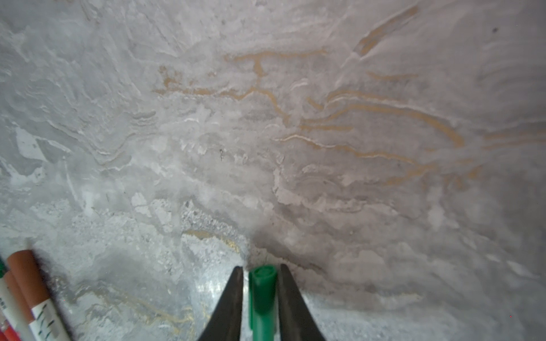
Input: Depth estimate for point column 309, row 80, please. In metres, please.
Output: 0.084
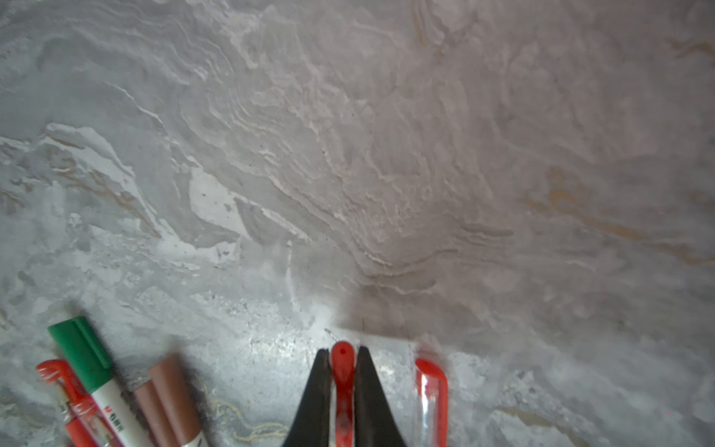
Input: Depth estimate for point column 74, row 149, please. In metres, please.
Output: 0.128
